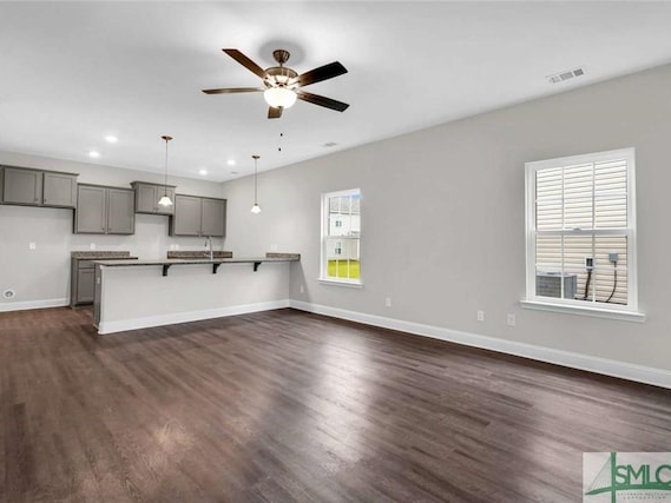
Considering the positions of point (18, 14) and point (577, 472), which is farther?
point (18, 14)

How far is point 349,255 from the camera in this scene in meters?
5.75

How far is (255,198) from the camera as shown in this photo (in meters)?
7.50

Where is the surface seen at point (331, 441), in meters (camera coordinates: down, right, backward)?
(1.17, -0.02, -2.12)

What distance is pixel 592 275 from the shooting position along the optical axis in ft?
11.4

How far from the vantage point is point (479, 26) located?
2507mm

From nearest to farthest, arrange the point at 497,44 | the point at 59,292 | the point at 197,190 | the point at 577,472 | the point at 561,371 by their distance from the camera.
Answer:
the point at 577,472 → the point at 497,44 → the point at 561,371 → the point at 59,292 → the point at 197,190

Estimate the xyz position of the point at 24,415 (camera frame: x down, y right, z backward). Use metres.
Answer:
(1.15, -2.19, -2.35)

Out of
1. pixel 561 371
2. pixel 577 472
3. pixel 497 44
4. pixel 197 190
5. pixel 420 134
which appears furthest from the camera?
pixel 197 190

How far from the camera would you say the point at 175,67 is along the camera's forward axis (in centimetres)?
306

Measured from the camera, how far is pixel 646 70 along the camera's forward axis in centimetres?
311

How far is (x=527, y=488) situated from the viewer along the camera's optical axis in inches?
68.7

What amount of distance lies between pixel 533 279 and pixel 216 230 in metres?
6.86

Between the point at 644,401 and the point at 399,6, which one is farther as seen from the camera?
the point at 644,401

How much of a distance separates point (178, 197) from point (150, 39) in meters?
5.48

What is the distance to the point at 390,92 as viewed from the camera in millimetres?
3573

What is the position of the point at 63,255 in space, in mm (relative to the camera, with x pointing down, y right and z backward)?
(67, -5208, -6420)

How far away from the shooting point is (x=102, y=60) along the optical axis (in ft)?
9.64

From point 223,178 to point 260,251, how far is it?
87.0 inches

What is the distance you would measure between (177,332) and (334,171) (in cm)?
351

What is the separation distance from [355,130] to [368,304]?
8.47 feet

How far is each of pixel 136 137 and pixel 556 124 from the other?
545cm

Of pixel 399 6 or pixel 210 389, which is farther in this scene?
pixel 210 389
